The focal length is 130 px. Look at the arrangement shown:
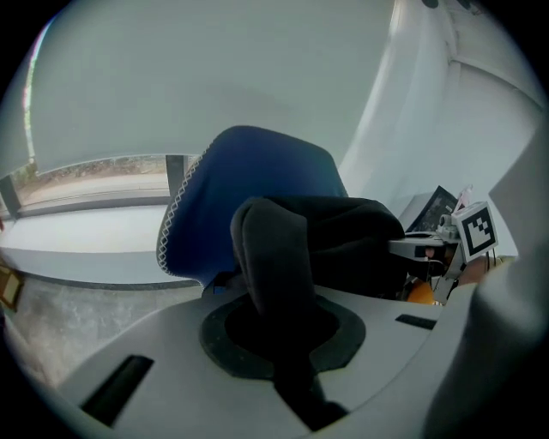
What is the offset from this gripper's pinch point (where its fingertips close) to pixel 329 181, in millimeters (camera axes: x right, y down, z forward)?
(118, -140, 171)

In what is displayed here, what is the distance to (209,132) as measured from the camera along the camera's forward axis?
15.55 inches

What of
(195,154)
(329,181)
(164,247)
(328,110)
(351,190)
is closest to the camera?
(164,247)

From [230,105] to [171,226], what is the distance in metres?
0.470

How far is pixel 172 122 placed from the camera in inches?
12.32

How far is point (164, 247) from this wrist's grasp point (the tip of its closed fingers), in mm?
162

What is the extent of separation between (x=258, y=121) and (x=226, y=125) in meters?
0.128

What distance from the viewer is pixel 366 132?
58.5 centimetres

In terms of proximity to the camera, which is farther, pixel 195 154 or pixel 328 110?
pixel 328 110

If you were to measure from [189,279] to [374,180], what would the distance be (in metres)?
1.147

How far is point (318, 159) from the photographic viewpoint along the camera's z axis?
26.1cm

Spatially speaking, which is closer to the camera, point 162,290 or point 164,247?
point 164,247

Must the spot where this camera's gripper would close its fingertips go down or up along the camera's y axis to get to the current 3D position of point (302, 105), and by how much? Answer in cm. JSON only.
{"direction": "up", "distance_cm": 54.5}

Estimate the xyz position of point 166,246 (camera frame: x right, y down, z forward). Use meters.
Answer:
(-0.147, 0.038, 0.143)

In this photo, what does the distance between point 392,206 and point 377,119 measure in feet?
1.646

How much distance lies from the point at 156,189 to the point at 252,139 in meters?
0.712

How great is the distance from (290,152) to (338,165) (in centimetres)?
69.0

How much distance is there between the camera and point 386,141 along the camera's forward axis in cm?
51.5

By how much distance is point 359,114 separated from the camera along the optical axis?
0.555 meters

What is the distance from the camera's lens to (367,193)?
2.177 feet

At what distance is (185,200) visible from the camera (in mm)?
149

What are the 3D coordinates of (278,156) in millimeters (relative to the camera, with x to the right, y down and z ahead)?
(5, -108, 212)

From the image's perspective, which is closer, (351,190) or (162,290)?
(162,290)

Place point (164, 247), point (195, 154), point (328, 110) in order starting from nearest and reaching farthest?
point (164, 247) → point (195, 154) → point (328, 110)

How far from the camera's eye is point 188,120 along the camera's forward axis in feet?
1.099

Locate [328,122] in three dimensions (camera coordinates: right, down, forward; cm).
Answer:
(26.6, -48.8, 54.0)

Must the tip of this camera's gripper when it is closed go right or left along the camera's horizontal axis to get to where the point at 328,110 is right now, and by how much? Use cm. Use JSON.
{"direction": "right", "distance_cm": 25.3}
